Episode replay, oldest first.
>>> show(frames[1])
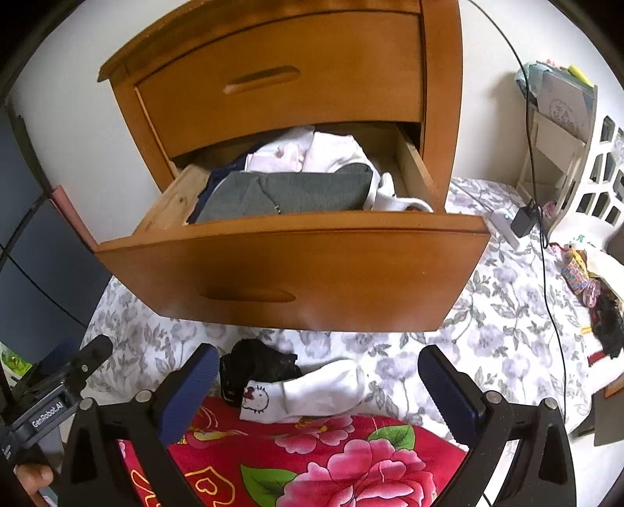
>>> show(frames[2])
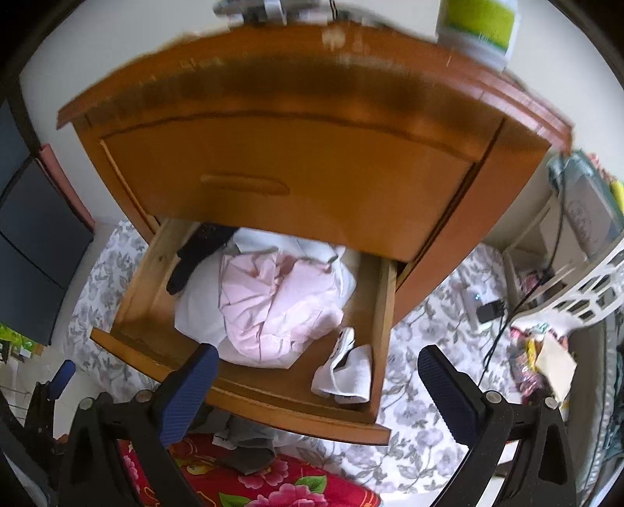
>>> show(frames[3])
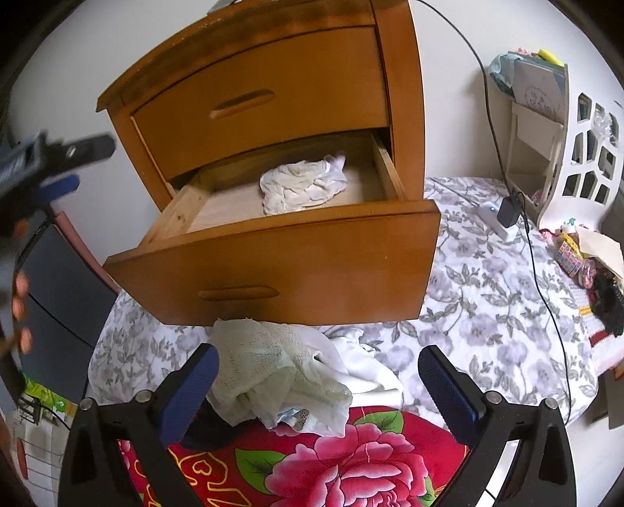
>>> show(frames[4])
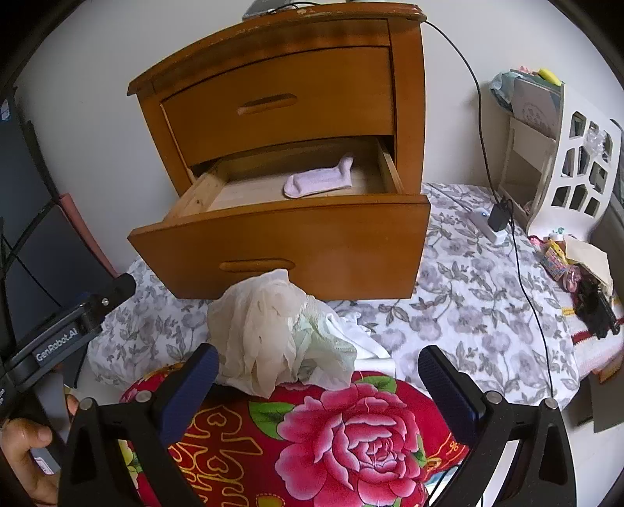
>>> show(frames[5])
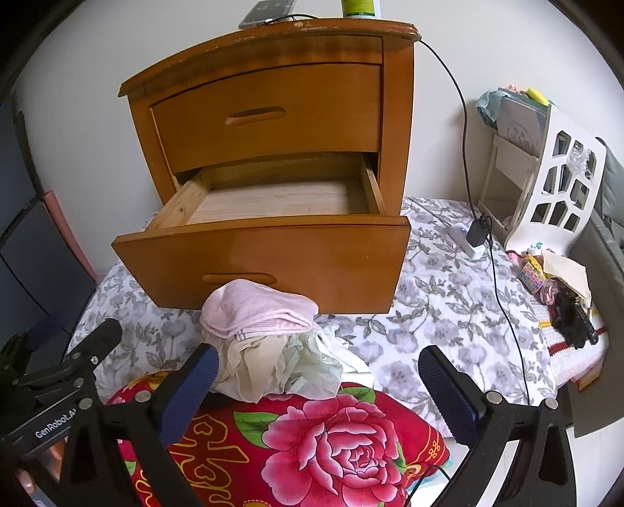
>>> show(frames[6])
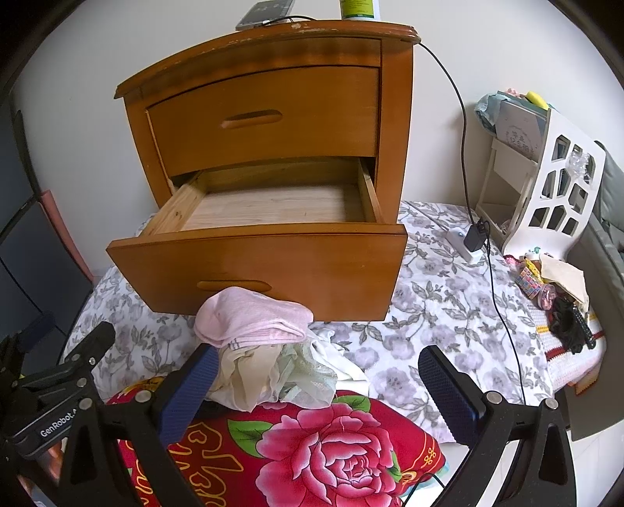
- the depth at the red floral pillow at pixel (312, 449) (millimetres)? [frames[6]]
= 170
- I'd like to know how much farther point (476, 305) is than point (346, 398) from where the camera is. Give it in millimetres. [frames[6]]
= 193
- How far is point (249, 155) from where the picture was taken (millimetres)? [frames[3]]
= 417
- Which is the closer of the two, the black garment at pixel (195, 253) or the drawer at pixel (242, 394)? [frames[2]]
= drawer
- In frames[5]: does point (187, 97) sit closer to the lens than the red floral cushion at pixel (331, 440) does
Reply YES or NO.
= NO
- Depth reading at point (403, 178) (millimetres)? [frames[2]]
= 168
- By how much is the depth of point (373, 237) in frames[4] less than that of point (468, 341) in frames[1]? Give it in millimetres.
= 95
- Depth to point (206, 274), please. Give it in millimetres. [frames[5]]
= 277
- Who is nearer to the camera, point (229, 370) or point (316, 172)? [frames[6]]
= point (229, 370)
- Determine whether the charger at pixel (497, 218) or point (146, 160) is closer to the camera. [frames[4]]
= charger at pixel (497, 218)
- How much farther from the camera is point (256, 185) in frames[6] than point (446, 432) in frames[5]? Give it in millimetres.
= 209
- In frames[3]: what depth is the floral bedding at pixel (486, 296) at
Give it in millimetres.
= 362
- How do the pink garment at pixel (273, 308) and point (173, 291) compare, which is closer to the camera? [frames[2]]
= pink garment at pixel (273, 308)
